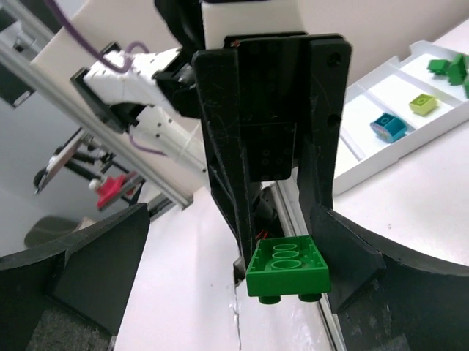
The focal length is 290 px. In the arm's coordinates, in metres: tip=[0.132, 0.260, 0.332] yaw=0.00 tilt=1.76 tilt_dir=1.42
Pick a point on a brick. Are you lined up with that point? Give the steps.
Brick: pixel (288, 268)
Where the gripper would land, going straight down: (238, 218)
Error right in the image ~ 0.025 m
Error up in the image ~ -0.042 m
Image right, in the arm's axes = (cos(yaw), sin(yaw)) = (cos(0.00), sin(0.00)) = (1.000, 0.000)
Image up, in the arm's axes = (-sin(yaw), cos(yaw)) = (0.000, 1.000)
Move = error right * image right + error up * image up = 0.025 * (1.000, 0.000) + (-0.042) * (0.000, 1.000) = (0.025, -0.042) m
New position = tip + move = (0.132, 0.260) + (0.025, -0.042) = (0.157, 0.218) m
Distance to move = sqrt(0.025**2 + (-0.042)**2) = 0.049 m
Lined up (within 0.02 m)? 0.049 >= 0.02, so no
